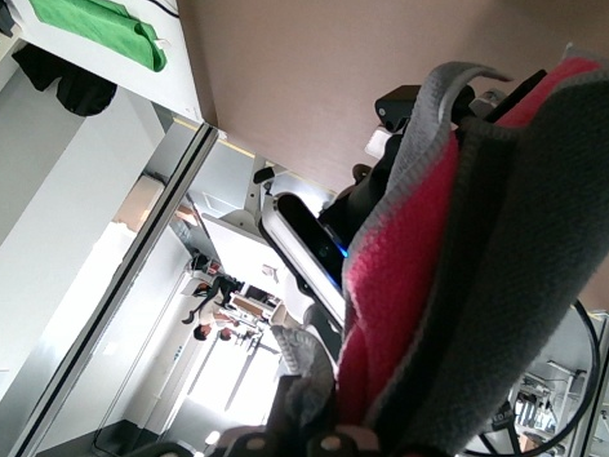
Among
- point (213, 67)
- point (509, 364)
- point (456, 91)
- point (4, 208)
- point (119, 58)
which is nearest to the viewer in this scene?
point (509, 364)

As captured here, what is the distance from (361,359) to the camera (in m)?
0.15

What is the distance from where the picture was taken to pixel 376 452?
0.396 feet

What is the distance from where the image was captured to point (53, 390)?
1137mm

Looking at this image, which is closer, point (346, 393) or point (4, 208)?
point (346, 393)

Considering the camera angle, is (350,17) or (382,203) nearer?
(382,203)

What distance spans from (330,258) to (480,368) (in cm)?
20.5

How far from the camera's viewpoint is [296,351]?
0.549 ft

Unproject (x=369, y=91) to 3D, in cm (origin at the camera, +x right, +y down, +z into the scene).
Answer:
(11.2, -23.4, 84.2)

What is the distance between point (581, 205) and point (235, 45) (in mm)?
862

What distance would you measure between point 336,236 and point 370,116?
61.6 cm

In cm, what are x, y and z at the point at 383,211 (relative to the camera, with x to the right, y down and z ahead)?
(2.4, -0.5, 14.7)

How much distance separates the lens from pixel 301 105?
3.268ft

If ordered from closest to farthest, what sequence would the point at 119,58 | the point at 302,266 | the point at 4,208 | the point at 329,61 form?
the point at 302,266
the point at 329,61
the point at 119,58
the point at 4,208

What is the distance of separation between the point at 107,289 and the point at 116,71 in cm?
53.5

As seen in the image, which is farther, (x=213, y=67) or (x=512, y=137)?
(x=213, y=67)

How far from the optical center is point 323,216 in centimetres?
36.6

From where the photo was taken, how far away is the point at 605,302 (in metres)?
1.21

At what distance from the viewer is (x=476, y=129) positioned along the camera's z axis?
0.486 feet

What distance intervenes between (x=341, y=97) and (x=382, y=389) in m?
0.81

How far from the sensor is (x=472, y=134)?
14.8cm

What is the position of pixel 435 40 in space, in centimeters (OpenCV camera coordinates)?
(17.8, -25.4, 66.0)

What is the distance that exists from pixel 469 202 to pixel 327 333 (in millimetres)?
250
